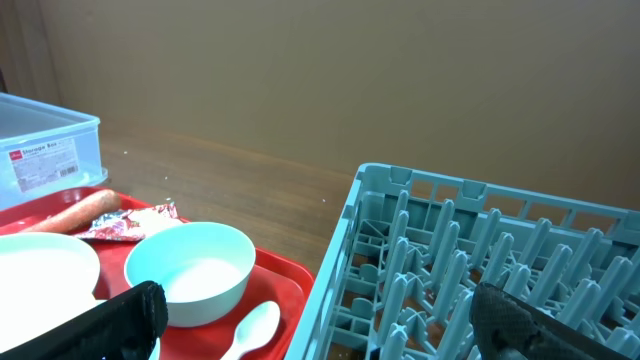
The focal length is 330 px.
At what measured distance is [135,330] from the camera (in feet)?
0.26

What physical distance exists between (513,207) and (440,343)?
277mm

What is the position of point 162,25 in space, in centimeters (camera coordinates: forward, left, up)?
(67.5, 32.4, 32.2)

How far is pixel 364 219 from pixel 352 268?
10.8 cm

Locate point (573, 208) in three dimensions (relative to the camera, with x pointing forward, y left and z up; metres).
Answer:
(0.389, -0.311, -0.036)

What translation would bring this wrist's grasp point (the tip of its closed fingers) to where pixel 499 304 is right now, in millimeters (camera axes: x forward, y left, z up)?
(-14, -46, 3)

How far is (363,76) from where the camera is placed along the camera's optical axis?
573 millimetres

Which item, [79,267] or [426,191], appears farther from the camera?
[426,191]

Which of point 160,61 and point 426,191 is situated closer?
point 426,191

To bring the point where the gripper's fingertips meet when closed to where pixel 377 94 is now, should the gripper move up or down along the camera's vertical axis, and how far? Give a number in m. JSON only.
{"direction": "up", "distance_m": 0.184}

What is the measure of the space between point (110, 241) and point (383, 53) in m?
0.49

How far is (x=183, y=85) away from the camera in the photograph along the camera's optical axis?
2.336ft

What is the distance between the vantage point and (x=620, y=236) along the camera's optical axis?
0.39 meters

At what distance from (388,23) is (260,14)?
0.775 feet

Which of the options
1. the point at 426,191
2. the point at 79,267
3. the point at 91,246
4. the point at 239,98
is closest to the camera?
the point at 79,267

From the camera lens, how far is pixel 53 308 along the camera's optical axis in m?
0.29

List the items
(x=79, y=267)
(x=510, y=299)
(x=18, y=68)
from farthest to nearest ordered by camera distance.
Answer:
1. (x=18, y=68)
2. (x=79, y=267)
3. (x=510, y=299)

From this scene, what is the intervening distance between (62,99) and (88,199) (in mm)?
641

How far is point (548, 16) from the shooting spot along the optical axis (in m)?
0.45

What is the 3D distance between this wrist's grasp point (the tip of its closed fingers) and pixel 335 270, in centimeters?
16.5

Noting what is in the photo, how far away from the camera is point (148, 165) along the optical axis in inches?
23.71

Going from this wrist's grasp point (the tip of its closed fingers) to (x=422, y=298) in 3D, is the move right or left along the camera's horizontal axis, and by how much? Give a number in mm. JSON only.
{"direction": "right", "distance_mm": 111}

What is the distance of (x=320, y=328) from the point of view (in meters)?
0.23

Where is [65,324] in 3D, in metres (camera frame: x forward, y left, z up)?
(0.066, 0.052, -0.030)

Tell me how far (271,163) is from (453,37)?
0.40 meters

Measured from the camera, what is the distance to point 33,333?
26.3 cm
